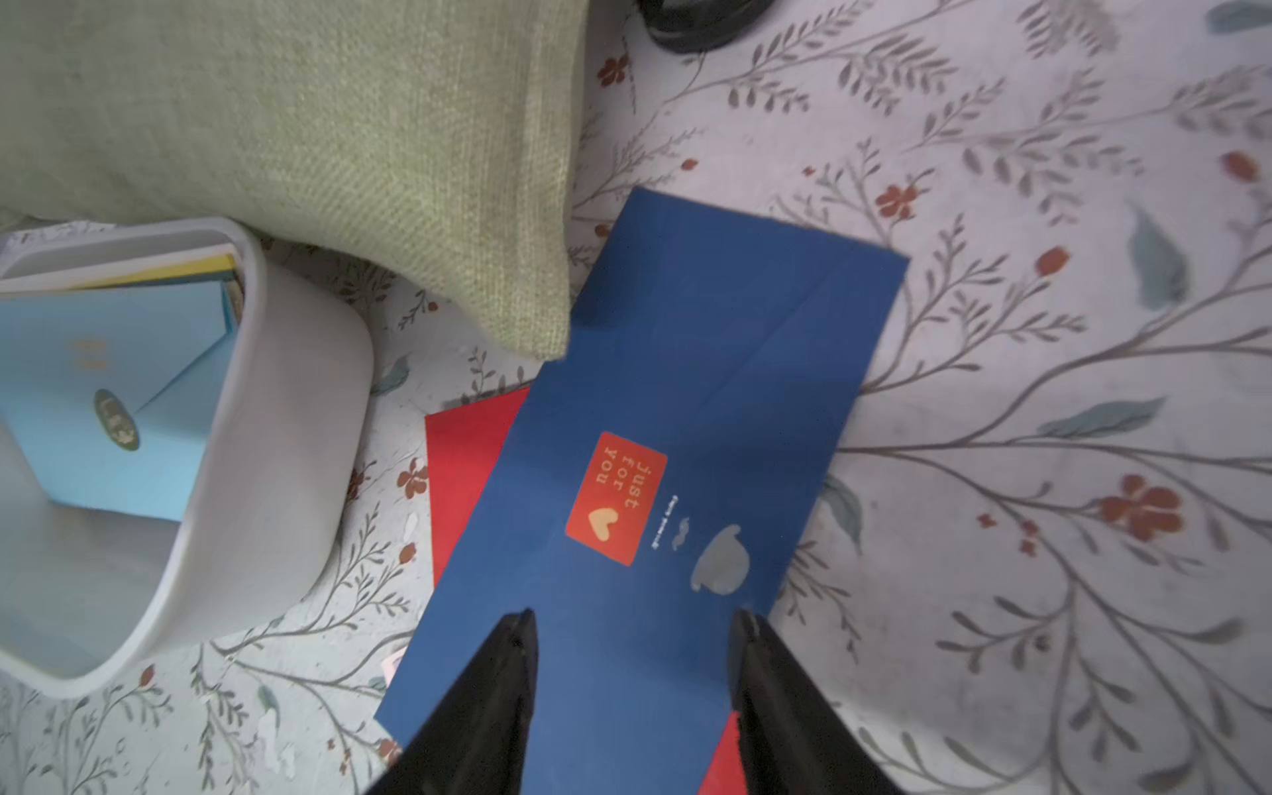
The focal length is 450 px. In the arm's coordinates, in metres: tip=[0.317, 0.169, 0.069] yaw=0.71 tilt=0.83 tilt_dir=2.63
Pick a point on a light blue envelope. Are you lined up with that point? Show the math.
Light blue envelope: pixel (117, 344)
Spot straight below the gripper: (693, 606)
Gap right in the image ≈ -0.228 m
Gap up in the image ≈ 0.091 m
Image right, in the arm's axes = (cos(yaw), sin(yaw)) = (cos(0.71), sin(0.71)) = (0.758, 0.652)
Image up, in the arm's axes = (-sin(yaw), cos(yaw)) = (-0.652, 0.758)
Move = gap right × image right + gap up × image up = -0.228 × (0.758, 0.652) + 0.091 × (-0.652, 0.758) = (-0.232, -0.080) m
New position = tip + move = (0.317, 0.169) + (-0.232, -0.080) = (0.085, 0.089) m
Distance to move = √((-0.232)² + (-0.080)²) = 0.245 m
Lined up (within 0.02 m)? 0.245 ≥ 0.02, so no
